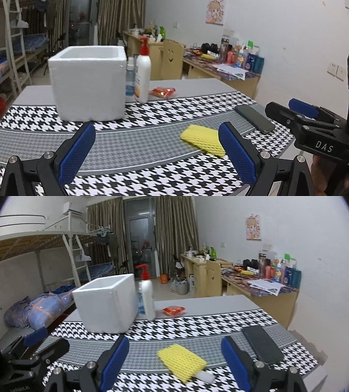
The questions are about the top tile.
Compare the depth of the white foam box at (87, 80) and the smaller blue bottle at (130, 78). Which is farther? The smaller blue bottle is further away.
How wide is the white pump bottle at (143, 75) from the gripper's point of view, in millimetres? Around 47 mm, I'd say.
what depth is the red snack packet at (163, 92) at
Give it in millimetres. 498 mm.
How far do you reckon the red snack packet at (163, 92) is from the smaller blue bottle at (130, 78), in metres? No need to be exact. Straight line: 0.12 m.
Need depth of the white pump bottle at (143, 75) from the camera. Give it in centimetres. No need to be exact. Close to 42 cm.
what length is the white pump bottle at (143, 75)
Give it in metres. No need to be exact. I'd guess 0.19 m.
